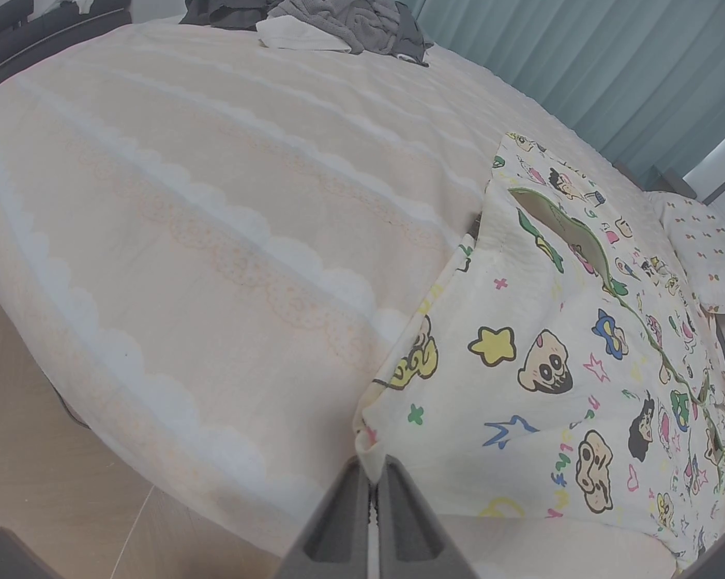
Input: Can you measure the surface at column 533, row 132 to the surface at column 484, row 302 (inches)? Leave out the unit.
Output: 21.5
Input: What's farther from the viewpoint: the surface at column 484, row 302 or the surface at column 399, row 156?
Output: surface at column 399, row 156
Input: Pick the nearer of the surface at column 183, row 117 and the surface at column 194, row 504.
Output: surface at column 194, row 504
